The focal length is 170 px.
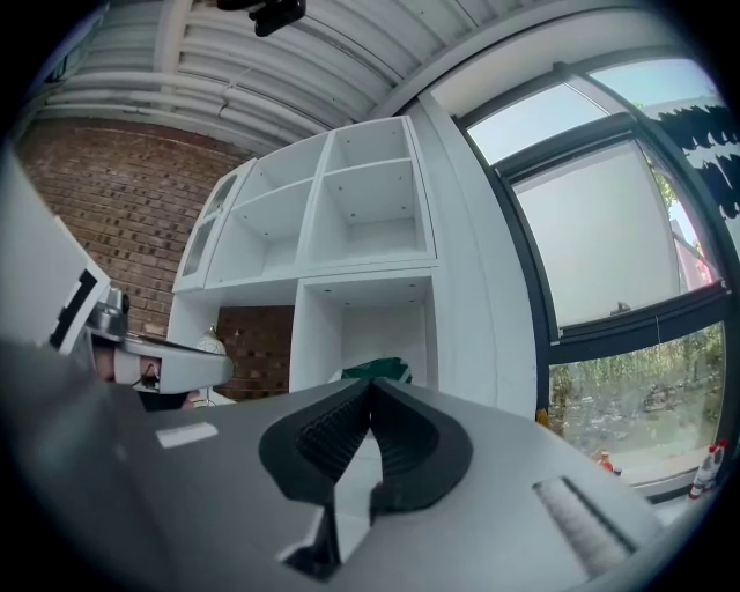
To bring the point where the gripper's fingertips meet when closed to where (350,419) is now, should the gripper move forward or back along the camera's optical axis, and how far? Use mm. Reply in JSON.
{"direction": "back", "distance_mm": 19}

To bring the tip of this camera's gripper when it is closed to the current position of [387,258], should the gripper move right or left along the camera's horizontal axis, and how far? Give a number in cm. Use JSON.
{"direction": "right", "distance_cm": 3.8}

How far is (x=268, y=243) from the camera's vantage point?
0.729m

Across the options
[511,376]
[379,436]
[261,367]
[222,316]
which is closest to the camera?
[379,436]

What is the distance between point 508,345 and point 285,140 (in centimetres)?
171.3

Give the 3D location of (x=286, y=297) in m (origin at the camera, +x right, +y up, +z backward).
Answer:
(-0.269, -0.015, -0.517)

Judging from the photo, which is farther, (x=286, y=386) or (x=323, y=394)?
(x=286, y=386)

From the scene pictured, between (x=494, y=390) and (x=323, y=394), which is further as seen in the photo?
(x=494, y=390)

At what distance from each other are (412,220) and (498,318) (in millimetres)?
436

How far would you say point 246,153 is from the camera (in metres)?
1.000

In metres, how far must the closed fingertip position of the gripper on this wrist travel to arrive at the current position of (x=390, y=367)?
0.270

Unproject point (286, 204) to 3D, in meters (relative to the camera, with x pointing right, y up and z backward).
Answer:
(-0.297, 0.309, -0.534)

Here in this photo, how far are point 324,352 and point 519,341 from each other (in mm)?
466

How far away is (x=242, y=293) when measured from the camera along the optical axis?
47.3 cm

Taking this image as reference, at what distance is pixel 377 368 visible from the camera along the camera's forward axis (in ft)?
1.191

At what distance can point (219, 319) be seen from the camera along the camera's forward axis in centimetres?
74.5

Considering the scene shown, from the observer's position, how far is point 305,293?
35.3cm

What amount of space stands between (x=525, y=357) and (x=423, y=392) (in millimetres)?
398

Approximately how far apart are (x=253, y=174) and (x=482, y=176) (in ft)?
3.039

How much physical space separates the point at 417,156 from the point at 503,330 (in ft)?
1.618

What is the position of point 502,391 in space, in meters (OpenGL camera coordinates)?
(0.300, -0.227, -0.314)

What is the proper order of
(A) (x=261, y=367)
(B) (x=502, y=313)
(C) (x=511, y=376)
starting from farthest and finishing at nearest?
(A) (x=261, y=367)
(B) (x=502, y=313)
(C) (x=511, y=376)

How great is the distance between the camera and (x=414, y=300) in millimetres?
451

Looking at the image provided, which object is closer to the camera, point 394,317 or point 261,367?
point 394,317

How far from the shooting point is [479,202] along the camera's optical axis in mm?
456

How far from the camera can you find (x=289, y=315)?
104.0 cm

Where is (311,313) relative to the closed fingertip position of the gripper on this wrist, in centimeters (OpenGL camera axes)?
(-12.4, 0.7, -26.3)
